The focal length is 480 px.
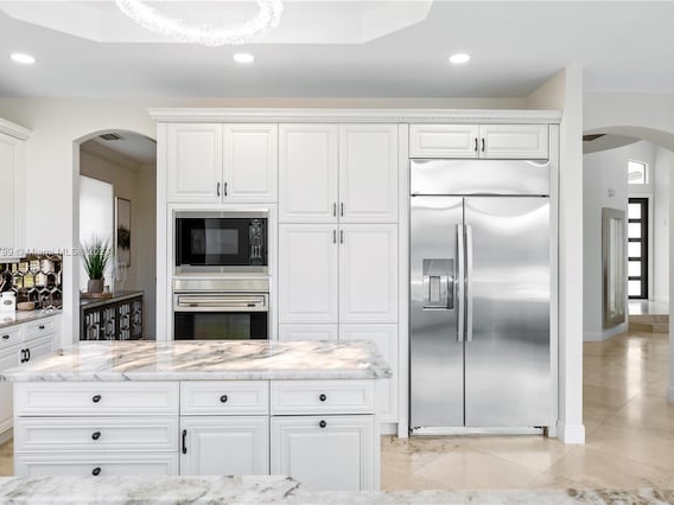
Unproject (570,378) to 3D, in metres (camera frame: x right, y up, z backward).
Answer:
(1.71, -0.92, -3.54)

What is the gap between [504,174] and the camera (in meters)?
3.60

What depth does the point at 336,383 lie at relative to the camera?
80.0 inches

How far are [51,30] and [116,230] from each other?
12.8 feet

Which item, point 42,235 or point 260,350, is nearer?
point 260,350

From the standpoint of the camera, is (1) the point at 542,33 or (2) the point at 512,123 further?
(2) the point at 512,123

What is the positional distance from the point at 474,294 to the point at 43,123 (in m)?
3.84

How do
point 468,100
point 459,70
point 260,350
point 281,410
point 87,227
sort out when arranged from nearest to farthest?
point 281,410
point 260,350
point 459,70
point 468,100
point 87,227

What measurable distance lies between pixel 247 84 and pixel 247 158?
0.66m

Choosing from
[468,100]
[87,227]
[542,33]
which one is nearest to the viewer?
[542,33]

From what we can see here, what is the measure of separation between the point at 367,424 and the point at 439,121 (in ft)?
8.07

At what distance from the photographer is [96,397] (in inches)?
77.4

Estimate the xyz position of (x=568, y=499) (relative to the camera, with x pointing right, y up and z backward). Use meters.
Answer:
(0.37, -0.39, -0.76)

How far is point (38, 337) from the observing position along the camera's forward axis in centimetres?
373

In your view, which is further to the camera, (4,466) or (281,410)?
(4,466)

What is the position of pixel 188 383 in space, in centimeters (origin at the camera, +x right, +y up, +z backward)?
(-62, -54, -200)

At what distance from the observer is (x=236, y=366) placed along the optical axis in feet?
6.76

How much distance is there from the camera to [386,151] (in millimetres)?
3671

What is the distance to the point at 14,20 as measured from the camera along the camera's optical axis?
283cm

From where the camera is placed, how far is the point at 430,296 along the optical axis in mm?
3625

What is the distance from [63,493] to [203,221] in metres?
3.00

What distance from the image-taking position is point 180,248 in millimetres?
3632

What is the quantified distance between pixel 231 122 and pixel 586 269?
643 cm
